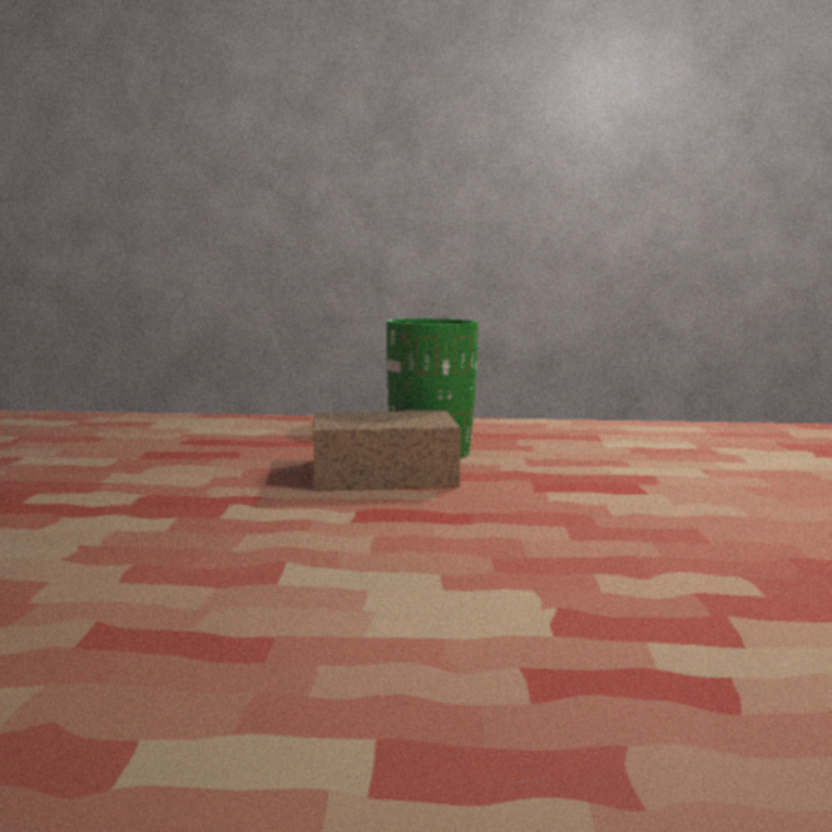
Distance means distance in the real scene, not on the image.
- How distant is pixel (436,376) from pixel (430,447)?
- About 75 mm
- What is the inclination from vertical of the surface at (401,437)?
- About 1°
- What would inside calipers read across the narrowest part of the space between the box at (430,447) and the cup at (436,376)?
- About 5 mm
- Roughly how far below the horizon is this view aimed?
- About 11°
